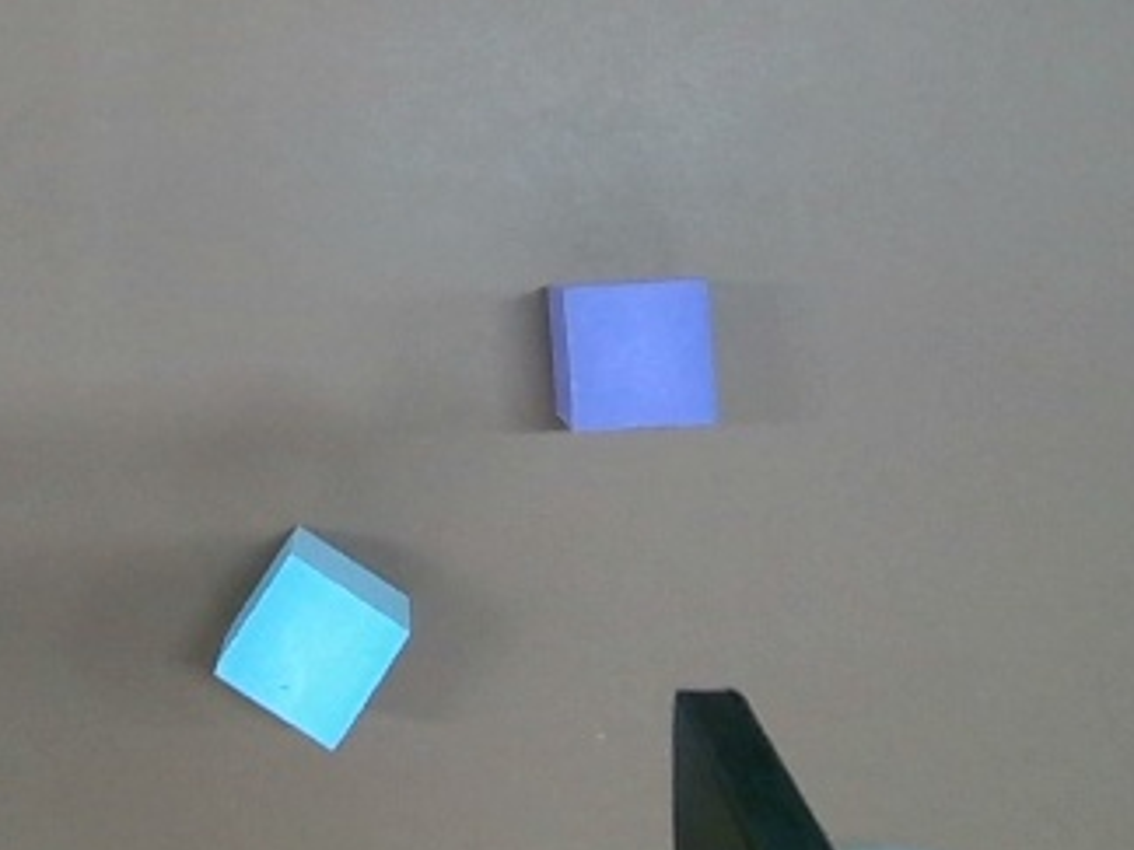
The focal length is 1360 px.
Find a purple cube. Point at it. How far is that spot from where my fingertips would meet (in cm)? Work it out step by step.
Where the fingertips would meet: at (276, 719), depth ≈ 16.4 cm
Purple cube: at (635, 355), depth ≈ 55.5 cm
Forward = object depth - fingertip depth = 55.5 - 16.4 = 39.1 cm
Right of the fingertips ≈ 12.1 cm
Down from the fingertips ≈ -0.7 cm
Straight-line distance = √(forward² + right² + down²) = √(39.1² + 12.1² + (-0.7)²) = 40.9 cm
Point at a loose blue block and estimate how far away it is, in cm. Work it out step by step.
Location: (316, 638)
Opposite edges: (266, 712), (363, 566)
Span in the image = √((363 - 266)² + (712 - 566)²) = 175 px
Physical span ≈ 7.2 cm
Distance from the camera = focal length · physical span / span in the image = 1360 · 7.2 / 175 = 56.0 cm
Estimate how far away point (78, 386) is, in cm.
61.7
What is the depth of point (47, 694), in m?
0.615
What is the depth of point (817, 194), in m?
0.616
